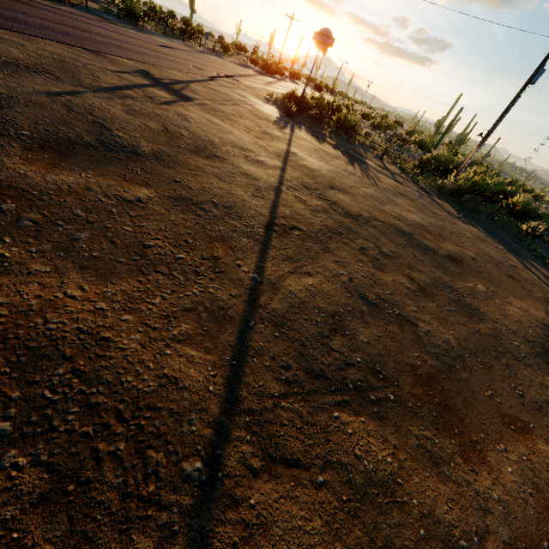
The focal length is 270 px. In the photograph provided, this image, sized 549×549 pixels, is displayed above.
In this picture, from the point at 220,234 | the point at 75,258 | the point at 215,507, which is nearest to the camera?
the point at 215,507

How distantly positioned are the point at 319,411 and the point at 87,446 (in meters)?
2.07

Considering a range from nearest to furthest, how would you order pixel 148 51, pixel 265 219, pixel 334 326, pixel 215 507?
1. pixel 215 507
2. pixel 334 326
3. pixel 265 219
4. pixel 148 51

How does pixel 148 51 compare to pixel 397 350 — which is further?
pixel 148 51

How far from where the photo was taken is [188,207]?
4949mm

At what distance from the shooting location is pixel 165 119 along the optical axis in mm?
7516

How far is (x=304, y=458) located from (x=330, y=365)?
1.15 meters

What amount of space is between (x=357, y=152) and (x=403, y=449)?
55.8 feet

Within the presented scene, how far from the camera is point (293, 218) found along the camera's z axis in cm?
618

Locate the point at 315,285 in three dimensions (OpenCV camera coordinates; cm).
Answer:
(68, 18, 457)

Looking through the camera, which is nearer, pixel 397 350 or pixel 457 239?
pixel 397 350

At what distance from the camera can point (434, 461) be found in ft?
9.91

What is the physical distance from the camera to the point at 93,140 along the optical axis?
17.3ft

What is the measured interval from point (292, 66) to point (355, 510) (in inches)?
2914

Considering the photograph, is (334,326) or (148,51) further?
(148,51)

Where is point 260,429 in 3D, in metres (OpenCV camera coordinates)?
(-0.13, 1.45, 2.57)

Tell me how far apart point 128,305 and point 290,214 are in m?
4.19

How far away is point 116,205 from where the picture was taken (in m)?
4.17

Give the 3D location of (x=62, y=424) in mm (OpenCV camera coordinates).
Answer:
(-1580, 1114, 2043)

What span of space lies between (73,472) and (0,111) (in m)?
6.04

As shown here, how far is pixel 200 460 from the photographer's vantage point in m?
2.21

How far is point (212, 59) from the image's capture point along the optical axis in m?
25.1

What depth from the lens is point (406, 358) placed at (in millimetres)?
4109
